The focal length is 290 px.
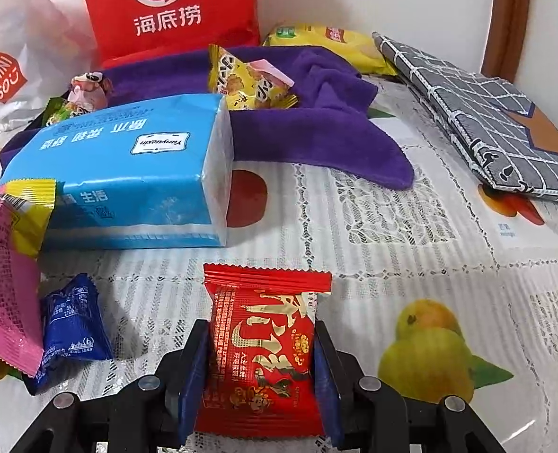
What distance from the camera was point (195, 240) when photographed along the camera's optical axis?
150mm

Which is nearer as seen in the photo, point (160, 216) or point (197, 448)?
point (197, 448)

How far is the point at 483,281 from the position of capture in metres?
0.14

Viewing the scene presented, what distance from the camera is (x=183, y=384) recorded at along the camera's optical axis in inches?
2.74

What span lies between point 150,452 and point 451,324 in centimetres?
14.4

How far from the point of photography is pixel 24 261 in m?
0.10

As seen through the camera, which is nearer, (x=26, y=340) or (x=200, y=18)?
(x=26, y=340)

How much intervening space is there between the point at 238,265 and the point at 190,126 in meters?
0.07

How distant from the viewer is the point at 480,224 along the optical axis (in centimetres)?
17.0

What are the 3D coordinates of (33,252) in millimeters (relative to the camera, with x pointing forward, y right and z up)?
(115, -130, -10)

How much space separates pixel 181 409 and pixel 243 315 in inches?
1.84

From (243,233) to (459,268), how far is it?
130mm

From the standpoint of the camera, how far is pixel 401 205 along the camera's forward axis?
18.1 cm

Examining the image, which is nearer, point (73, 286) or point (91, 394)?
point (91, 394)

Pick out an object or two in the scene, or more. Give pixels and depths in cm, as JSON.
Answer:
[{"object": "blue tissue pack", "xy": [126, 178], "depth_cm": 11.5}, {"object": "small blue packet", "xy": [74, 330], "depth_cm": 10.2}, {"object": "red snack packet", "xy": [263, 349], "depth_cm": 9.7}, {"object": "worktop", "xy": [420, 235], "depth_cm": 16.5}, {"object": "purple towel", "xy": [324, 121], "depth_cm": 18.4}, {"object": "grey checked cloth bag", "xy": [490, 121], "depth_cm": 25.0}]

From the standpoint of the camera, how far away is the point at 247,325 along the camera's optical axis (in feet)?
0.34

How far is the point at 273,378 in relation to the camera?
0.09 metres

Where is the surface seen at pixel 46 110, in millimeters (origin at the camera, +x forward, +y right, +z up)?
(198, -219, 120)
